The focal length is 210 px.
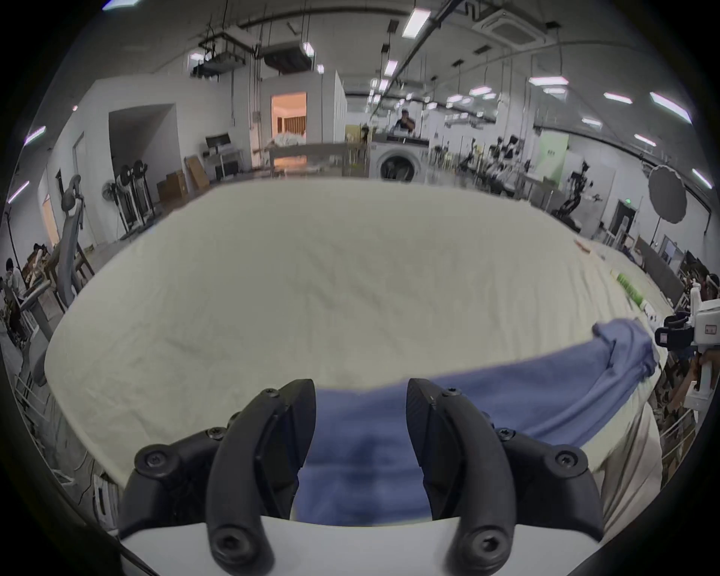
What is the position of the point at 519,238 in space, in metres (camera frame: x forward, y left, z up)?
(0.547, -0.508, 0.161)

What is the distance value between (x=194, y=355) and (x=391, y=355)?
0.241 meters

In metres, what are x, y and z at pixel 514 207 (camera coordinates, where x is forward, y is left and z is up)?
(0.890, -0.820, 0.434)

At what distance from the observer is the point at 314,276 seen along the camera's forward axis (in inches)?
13.17

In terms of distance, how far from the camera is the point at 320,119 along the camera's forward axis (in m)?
5.094

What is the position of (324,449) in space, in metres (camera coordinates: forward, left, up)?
(0.150, 0.031, -0.141)

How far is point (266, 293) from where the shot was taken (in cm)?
29.7

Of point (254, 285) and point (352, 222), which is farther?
point (352, 222)

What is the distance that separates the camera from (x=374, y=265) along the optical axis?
368 millimetres

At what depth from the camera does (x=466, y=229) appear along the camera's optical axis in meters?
0.540

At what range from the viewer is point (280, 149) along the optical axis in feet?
5.503

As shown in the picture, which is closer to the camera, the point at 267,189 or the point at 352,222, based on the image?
the point at 352,222

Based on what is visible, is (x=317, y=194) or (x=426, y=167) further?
(x=426, y=167)

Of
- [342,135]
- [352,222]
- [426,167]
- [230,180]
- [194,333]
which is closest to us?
[194,333]

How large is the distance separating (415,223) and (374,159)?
67.84 inches

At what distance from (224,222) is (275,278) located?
0.353 metres

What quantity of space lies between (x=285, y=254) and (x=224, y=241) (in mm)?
182

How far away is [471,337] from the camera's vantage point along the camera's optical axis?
256 mm

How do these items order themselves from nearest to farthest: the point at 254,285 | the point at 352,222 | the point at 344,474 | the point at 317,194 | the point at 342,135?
the point at 344,474 < the point at 254,285 < the point at 352,222 < the point at 317,194 < the point at 342,135

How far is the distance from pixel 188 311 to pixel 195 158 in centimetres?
598.9

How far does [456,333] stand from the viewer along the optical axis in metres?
0.262

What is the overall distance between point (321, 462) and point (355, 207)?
0.607 meters

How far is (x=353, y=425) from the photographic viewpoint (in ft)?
0.557
